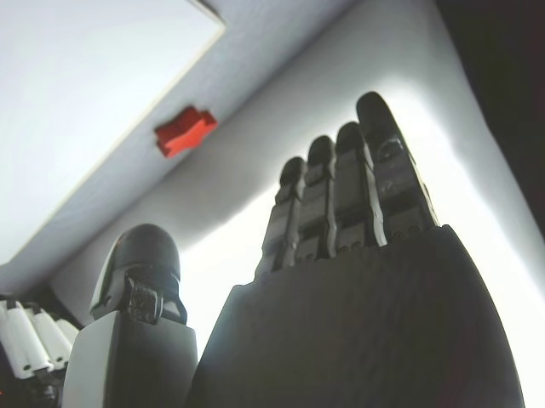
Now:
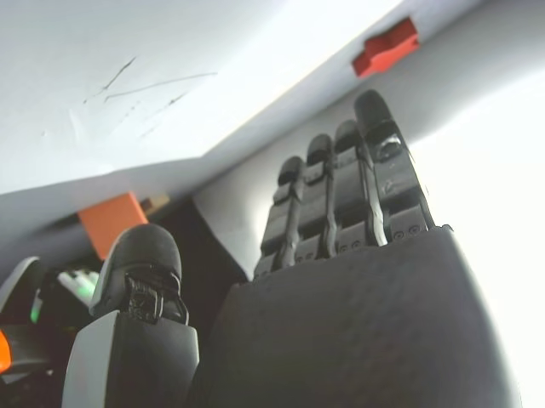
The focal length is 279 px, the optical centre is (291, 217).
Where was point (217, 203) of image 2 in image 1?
[77, 285]
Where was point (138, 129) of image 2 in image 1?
out of view
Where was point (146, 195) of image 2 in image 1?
out of view
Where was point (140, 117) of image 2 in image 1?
out of view
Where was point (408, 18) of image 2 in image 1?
[191, 107]
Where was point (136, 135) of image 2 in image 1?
out of view
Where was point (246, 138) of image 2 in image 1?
[73, 224]
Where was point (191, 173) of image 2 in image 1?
[19, 270]
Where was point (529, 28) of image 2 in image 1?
[312, 98]
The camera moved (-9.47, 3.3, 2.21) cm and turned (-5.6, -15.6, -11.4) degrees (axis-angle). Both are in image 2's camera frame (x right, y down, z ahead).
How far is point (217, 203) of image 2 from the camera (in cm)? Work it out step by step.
Match in image 1: (77, 285)
Lens distortion: small
With the camera's turn undone = (77, 285) rotated by (5.6, 15.6, 11.4) degrees = (175, 219)
Shift in x = 175 - 217 = -42 px
Pixels from centre = 175 - 291 = -116 px
Depth = (focal length * move right - pixels from centre * move ahead) / shift = (279 * (-9.47) - (-116) * 2.21) / (-42) = (-2642.13 - (-256.36)) / (-42) = -2385.77 / (-42) = 56.8 cm
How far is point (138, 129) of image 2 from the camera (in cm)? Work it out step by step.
Match in image 1: out of view, so can't triangulate
Depth by eye ~ 19.1 cm
